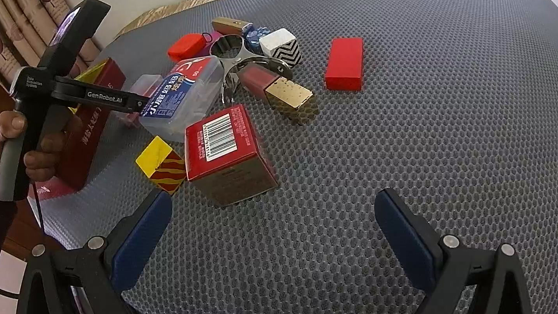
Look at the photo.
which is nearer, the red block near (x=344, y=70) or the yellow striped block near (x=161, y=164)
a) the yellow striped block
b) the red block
a
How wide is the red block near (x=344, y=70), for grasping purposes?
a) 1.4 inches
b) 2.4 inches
a
